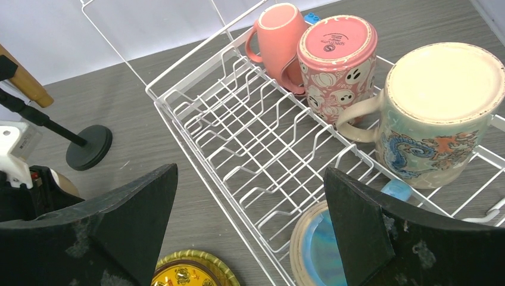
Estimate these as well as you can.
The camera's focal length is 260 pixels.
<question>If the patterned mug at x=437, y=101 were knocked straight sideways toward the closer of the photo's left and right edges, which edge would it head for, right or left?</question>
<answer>Right</answer>
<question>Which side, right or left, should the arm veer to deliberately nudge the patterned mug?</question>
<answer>Right</answer>
